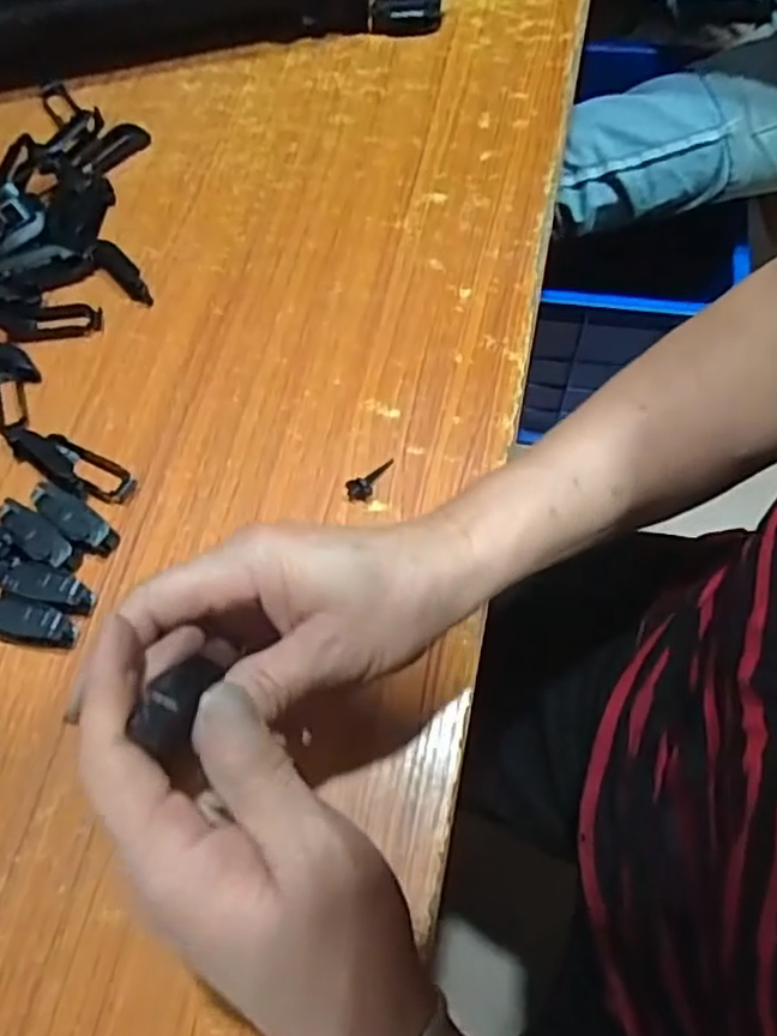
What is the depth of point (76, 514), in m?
0.39
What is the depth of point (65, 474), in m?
0.40
